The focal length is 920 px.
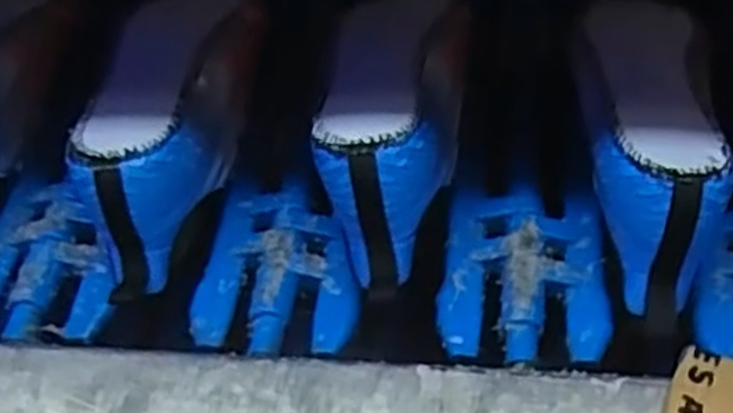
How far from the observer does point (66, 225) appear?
0.572 m

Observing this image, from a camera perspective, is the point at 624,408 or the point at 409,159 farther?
the point at 409,159

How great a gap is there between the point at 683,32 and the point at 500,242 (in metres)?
0.181

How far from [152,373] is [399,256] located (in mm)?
141

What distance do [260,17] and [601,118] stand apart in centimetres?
25.4

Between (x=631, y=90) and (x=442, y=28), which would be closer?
(x=631, y=90)

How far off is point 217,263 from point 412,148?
0.149 meters

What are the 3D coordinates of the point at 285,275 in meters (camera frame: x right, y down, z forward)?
(-0.047, 0.040, 0.531)

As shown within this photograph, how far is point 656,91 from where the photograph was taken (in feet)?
1.659

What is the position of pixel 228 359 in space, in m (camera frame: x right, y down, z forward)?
(-0.070, 0.078, 0.471)

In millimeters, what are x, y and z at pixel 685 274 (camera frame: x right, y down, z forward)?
(168, 36, 478)

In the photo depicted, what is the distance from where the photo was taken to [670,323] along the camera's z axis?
0.467 meters

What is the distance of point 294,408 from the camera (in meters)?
0.448

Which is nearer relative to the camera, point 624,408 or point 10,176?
point 624,408

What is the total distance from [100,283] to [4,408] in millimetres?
108

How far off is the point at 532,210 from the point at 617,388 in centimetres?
13.7

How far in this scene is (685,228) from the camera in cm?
45.5

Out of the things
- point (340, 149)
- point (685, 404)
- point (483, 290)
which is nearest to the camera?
point (685, 404)

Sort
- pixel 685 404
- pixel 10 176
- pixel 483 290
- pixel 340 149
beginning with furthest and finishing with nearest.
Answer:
1. pixel 10 176
2. pixel 483 290
3. pixel 340 149
4. pixel 685 404

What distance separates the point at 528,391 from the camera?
44.3cm

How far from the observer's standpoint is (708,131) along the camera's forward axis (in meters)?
0.477

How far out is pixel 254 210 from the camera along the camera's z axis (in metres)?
0.574

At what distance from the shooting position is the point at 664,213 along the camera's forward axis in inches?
17.65
